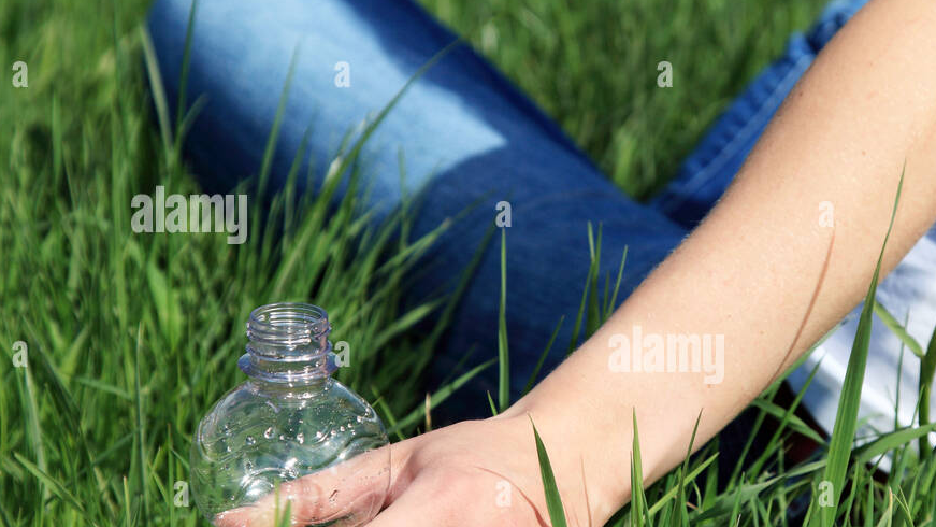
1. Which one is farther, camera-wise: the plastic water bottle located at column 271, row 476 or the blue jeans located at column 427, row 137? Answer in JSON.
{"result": "blue jeans"}
